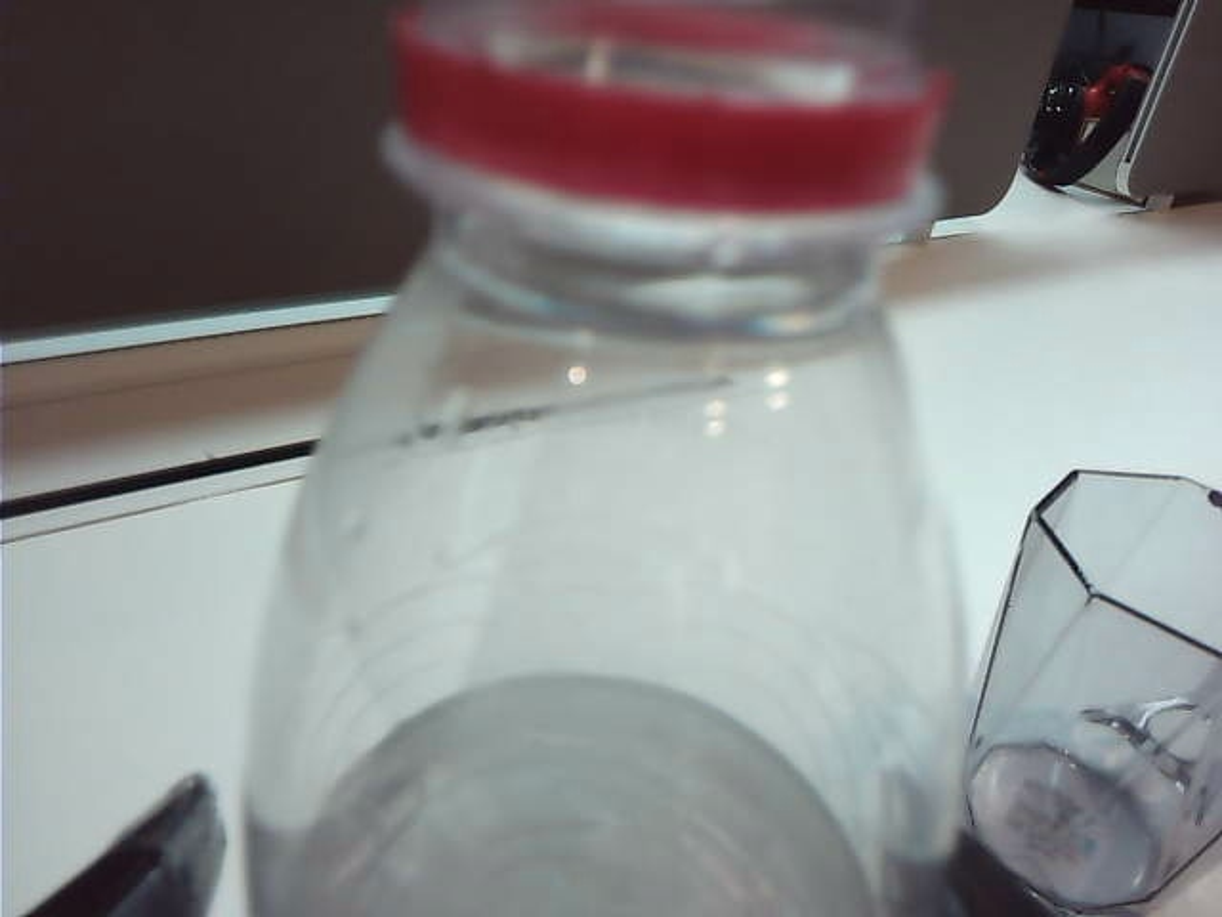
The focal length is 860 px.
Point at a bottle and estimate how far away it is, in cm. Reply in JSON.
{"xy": [613, 572], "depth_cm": 35.7}
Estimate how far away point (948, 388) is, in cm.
52.7
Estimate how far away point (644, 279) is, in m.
0.564
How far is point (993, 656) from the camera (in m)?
0.233
